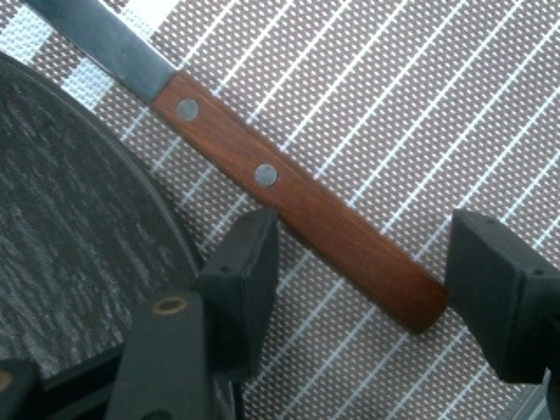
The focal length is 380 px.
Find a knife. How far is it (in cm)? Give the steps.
Pixel: (298, 210)
Edges: (223, 170), (255, 131)
Size in pixels = √((255 − 223)² + (170 − 131)²) = 50 px
True size ≈ 1.4 cm
Depth = focal length × true size / size in pixels = 380 × 1.4 / 50 = 10.6 cm
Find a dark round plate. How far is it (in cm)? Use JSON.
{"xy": [35, 217], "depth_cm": 9.7}
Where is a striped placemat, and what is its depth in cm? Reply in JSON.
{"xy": [520, 114], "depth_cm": 10.9}
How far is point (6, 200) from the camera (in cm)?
9.6
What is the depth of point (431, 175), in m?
0.110
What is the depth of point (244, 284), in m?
0.066
